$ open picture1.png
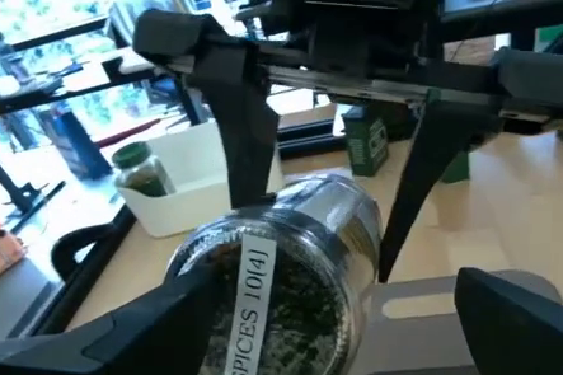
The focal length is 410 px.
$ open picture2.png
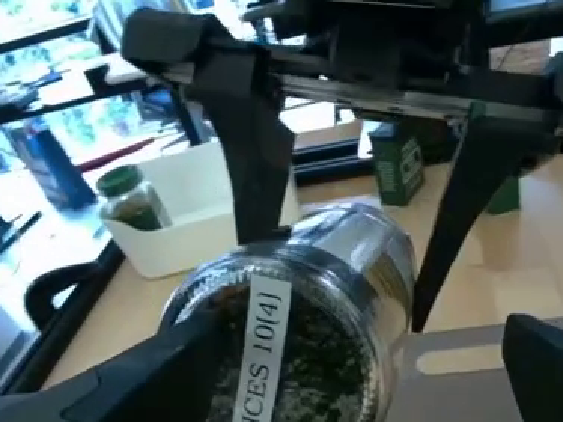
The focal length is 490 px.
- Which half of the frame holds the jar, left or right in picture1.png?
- left
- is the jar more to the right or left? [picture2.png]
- left
